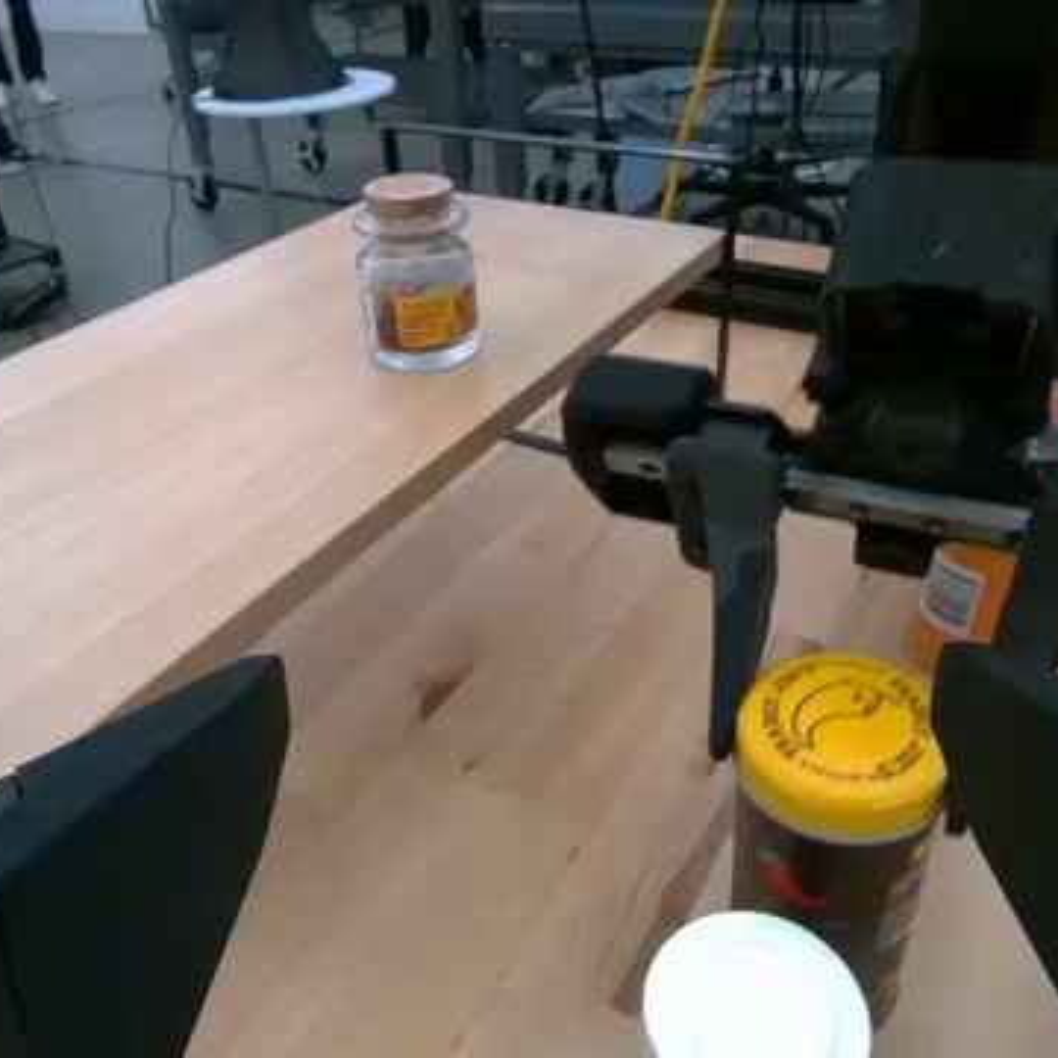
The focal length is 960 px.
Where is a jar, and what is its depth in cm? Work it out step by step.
Location: (412, 260)
Opposite edges: (359, 278), (470, 266)
Size in pixels = sqrt((470 - 359)^2 + (278 - 266)^2) = 112 px
True size ≈ 3.8 cm
Depth = focal length * true size / size in pixels = 960 * 3.8 / 112 = 32.6 cm
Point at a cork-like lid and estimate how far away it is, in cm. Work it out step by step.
Location: (412, 192)
Opposite edges: (367, 201), (451, 189)
Size in pixels = sqrt((451 - 367)^2 + (201 - 189)^2) = 85 px
True size ≈ 2.8 cm
Depth = focal length * true size / size in pixels = 960 * 2.8 / 85 = 31.6 cm
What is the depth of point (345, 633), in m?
0.450
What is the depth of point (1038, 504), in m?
0.229
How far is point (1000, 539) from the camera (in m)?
0.245
